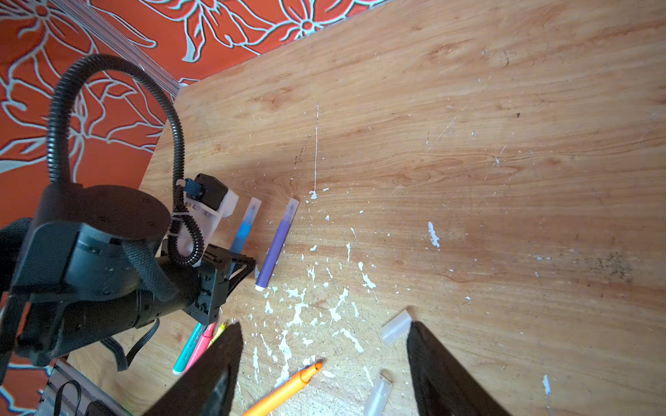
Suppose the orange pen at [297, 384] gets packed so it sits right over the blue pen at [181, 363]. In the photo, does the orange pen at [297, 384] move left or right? left
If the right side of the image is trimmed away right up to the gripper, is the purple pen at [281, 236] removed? no
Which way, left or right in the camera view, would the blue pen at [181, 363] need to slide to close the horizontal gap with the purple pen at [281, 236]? right
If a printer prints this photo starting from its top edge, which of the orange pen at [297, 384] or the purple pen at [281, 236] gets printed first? the purple pen
